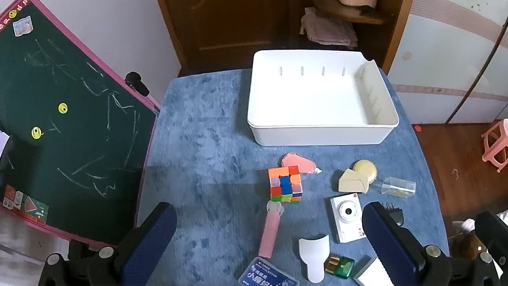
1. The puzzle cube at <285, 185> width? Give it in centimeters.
5.3 cm
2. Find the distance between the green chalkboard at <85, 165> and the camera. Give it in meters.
0.416 m
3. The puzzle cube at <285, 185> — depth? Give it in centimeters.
37.4 cm
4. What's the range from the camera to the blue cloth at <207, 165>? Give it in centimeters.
46.0 cm
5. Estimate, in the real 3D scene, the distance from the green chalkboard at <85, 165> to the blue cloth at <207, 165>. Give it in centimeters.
33.3 cm
